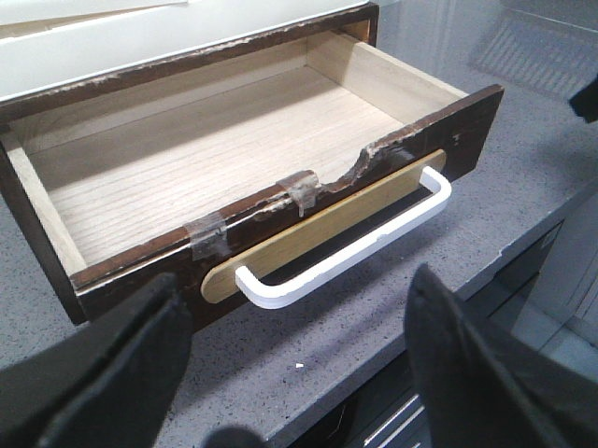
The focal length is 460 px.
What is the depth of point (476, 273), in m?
0.444
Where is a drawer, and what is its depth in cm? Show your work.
Pixel: (181, 168)
Endpoints: (26, 235), (497, 107)
Span in the image = sqrt((497 - 26)**2 + (235 - 107)**2) = 488 px
Real span ~ 36.2 cm
Distance from the camera = focal length * real span / span in the image = 460 * 36.2 / 488 = 34.1 cm
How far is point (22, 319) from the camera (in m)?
0.412
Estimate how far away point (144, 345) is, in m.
0.086
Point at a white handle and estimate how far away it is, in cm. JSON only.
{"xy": [271, 298], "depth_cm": 24.3}
